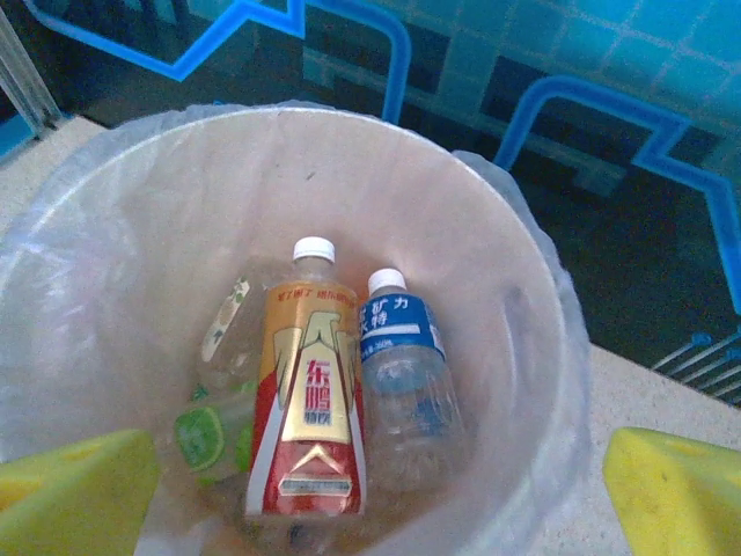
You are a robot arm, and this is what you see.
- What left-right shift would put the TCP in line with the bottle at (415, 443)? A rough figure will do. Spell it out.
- Right by two centimetres.
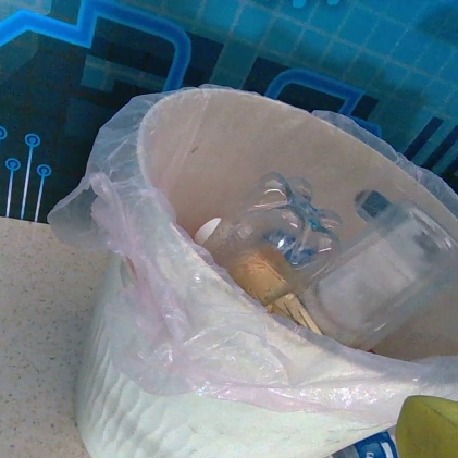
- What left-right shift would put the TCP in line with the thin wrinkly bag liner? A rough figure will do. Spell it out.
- Right by one centimetre.
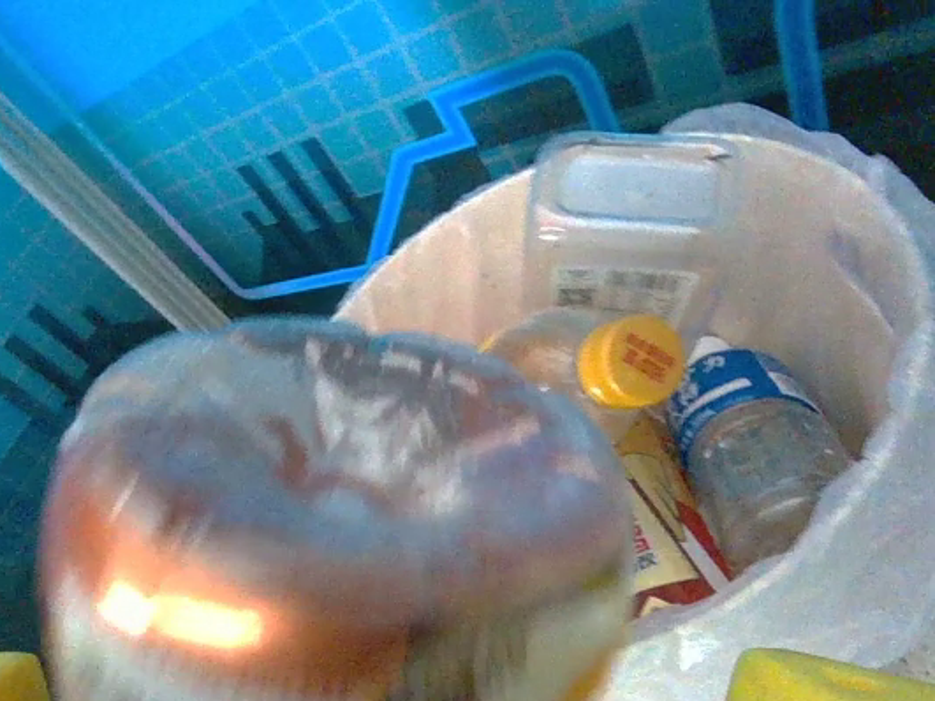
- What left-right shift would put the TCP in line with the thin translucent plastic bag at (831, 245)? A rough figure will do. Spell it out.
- Right by eighteen centimetres.
